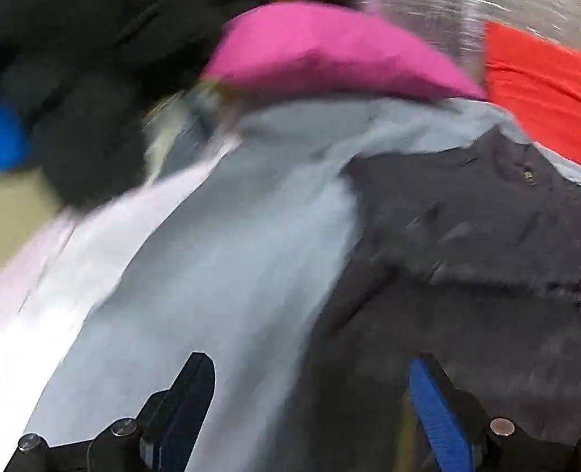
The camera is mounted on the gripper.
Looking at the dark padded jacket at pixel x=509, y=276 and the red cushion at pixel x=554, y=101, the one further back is the red cushion.
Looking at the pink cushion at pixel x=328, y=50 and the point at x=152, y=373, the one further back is the pink cushion at pixel x=328, y=50.
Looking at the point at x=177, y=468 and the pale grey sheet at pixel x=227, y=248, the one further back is the pale grey sheet at pixel x=227, y=248.
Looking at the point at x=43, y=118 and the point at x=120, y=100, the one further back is the point at x=120, y=100.
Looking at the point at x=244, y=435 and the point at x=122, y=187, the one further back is the point at x=122, y=187.
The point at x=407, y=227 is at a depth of 30.7 cm.
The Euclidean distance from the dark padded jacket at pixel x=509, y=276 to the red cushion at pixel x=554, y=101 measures 63.7 cm.
